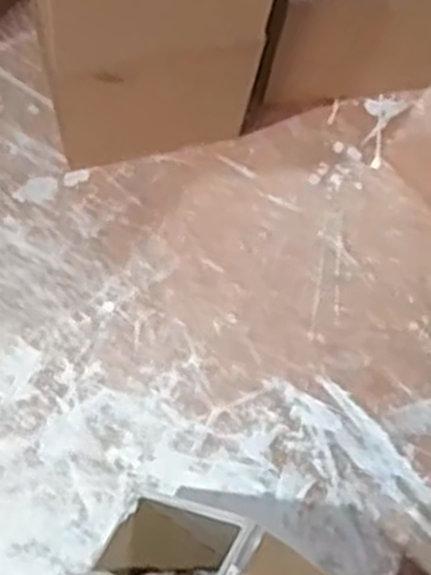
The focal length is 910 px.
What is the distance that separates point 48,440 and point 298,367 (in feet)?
0.47

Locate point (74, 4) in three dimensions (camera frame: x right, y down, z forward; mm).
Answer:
(-63, -127, 394)

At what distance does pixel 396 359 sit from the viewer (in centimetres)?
53.0

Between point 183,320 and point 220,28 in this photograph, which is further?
point 183,320

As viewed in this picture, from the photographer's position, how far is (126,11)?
0.41 m

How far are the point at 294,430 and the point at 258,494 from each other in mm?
41

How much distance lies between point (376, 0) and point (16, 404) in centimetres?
29.6

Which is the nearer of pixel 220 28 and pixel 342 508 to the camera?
pixel 220 28

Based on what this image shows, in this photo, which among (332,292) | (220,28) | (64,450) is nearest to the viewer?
(220,28)

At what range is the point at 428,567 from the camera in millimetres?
496

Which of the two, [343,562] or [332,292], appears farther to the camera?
[332,292]

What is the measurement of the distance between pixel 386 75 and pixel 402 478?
0.24 meters

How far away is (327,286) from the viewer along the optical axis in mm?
543

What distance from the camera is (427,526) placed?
503 millimetres

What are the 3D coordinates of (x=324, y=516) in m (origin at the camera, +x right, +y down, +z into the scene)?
(0.057, 0.120, 0.496)

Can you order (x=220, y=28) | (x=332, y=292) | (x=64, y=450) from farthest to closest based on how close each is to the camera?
(x=332, y=292) → (x=64, y=450) → (x=220, y=28)

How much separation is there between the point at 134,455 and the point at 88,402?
3.8 centimetres

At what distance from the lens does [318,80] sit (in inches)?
22.26

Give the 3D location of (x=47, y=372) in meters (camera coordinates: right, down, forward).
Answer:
(-0.093, 0.047, 0.504)

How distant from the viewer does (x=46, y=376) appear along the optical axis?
502mm

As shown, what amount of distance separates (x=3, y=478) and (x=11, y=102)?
0.23 meters

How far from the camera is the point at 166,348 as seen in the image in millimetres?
517

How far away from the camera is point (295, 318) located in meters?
0.54
